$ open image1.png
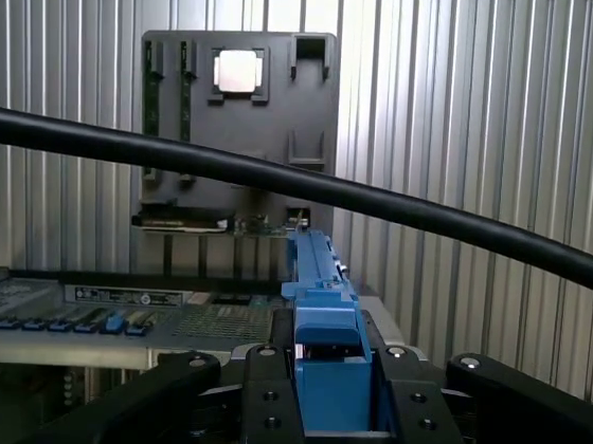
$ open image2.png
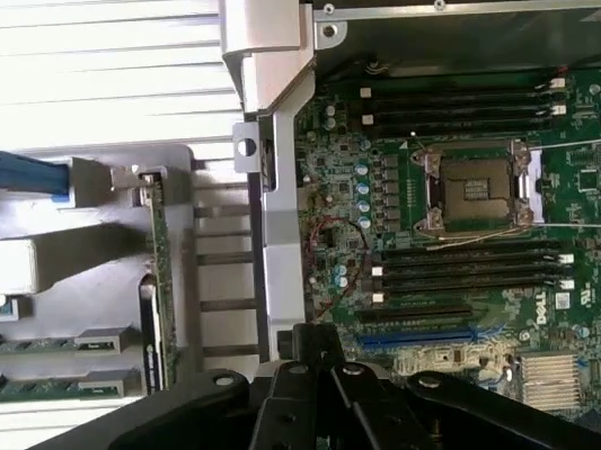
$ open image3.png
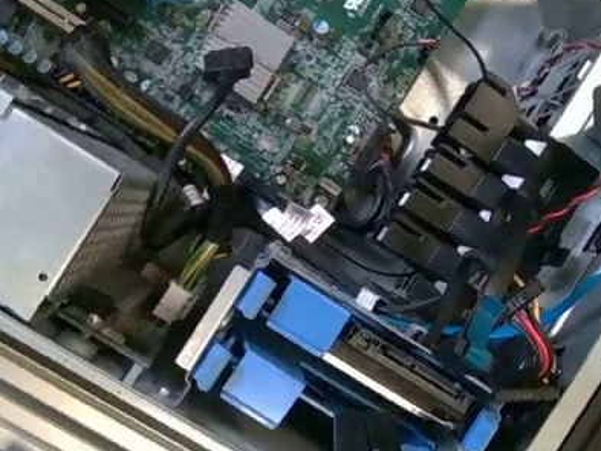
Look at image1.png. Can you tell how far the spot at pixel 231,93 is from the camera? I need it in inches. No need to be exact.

17 in

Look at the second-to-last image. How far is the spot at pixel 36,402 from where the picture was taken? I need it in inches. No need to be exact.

13 in

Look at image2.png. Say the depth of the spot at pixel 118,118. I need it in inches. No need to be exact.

14 in

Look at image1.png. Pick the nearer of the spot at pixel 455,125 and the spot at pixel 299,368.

the spot at pixel 299,368

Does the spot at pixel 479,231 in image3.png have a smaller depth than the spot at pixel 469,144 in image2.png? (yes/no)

yes

